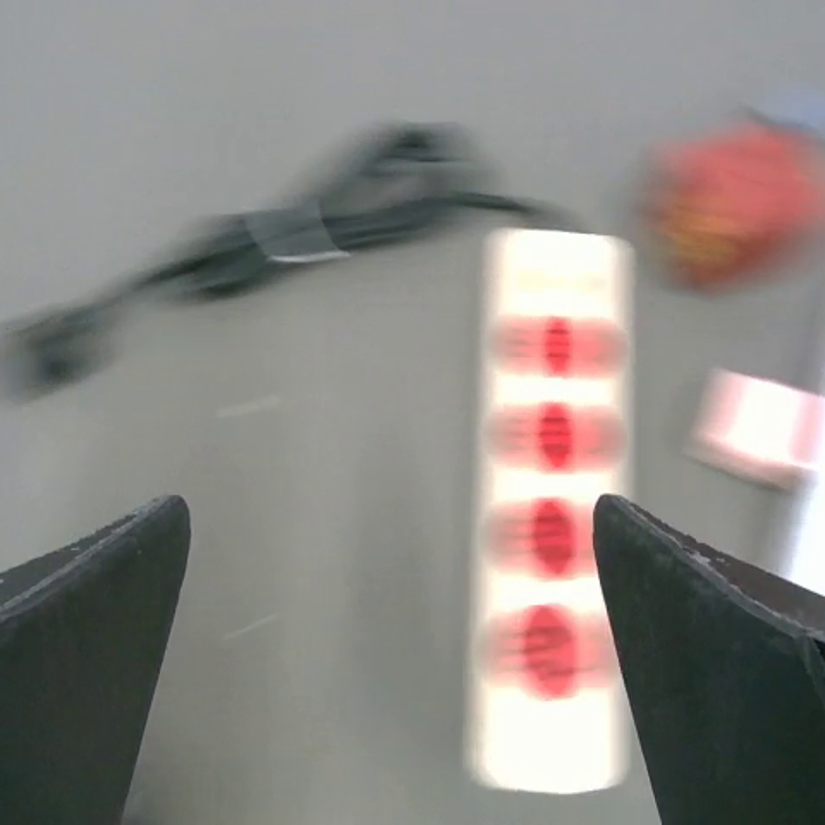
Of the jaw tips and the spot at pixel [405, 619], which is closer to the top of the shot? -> The jaw tips are closer to the top edge than the spot at pixel [405, 619].
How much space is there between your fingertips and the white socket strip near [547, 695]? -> The gap is 14.6 cm.
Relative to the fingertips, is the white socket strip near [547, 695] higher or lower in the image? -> In the image, the white socket strip near [547, 695] appears lower than the fingertips.
